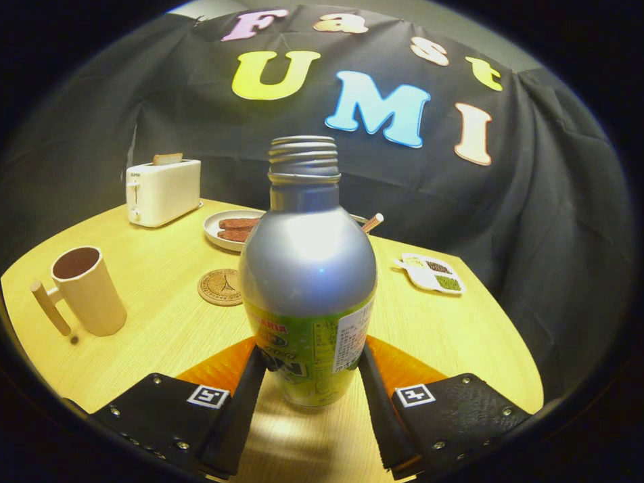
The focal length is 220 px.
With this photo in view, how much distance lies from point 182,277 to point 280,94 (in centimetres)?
71.2

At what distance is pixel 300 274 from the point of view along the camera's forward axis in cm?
7.4

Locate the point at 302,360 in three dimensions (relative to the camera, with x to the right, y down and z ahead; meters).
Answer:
(-0.009, 0.064, 0.090)

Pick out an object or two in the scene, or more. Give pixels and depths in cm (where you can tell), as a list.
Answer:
- small white dish [433, 274]: 43.7 cm
- wooden table [157, 337]: 18.9 cm
- white toaster [163, 191]: 41.9 cm
- silver bottle [306, 269]: 7.5 cm
- beige cup [86, 289]
- white plate [212, 232]

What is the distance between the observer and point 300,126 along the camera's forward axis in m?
0.632

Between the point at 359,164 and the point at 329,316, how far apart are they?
0.664m

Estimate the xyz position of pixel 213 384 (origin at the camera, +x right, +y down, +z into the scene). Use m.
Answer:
(-0.050, 0.076, 0.072)

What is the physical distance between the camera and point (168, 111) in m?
0.622

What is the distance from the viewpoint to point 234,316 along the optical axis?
260 mm

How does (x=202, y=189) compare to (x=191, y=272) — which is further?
(x=202, y=189)

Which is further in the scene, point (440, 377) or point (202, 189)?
point (202, 189)

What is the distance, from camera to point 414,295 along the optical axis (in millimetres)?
372

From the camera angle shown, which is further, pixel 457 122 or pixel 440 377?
pixel 457 122

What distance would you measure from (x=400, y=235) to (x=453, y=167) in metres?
0.331

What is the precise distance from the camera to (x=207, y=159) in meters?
0.704

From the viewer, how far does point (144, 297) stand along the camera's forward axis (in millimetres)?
241

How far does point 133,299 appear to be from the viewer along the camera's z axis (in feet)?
0.750

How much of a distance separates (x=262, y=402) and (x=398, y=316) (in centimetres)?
24.1
